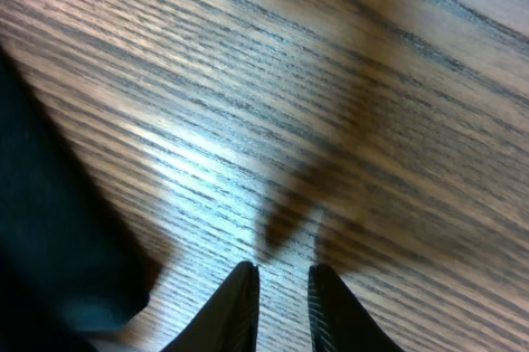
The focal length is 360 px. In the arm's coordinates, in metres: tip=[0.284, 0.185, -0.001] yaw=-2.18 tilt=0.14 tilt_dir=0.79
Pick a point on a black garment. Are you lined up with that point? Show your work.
Black garment: pixel (35, 262)
Going straight down, the gripper lands at: (285, 261)
Offset right in the image ~ -0.076 m
Offset up in the image ~ -0.006 m
Image right, in the arm's axes = (cos(yaw), sin(yaw)) = (cos(-2.18), sin(-2.18)) = (-0.572, -0.820)
Image up, in the arm's axes = (-sin(yaw), cos(yaw)) = (0.820, -0.572)
Move = offset right * image right + offset up * image up = -0.076 * (-0.572, -0.820) + (-0.006) * (0.820, -0.572) = (0.039, 0.066) m
Goal = tip + move = (0.284, 0.185) + (0.039, 0.066) = (0.323, 0.251) m
Length of the move = sqrt(0.039**2 + 0.066**2) = 0.077 m
Lined up (within 0.02 m)? 0.077 >= 0.02, so no
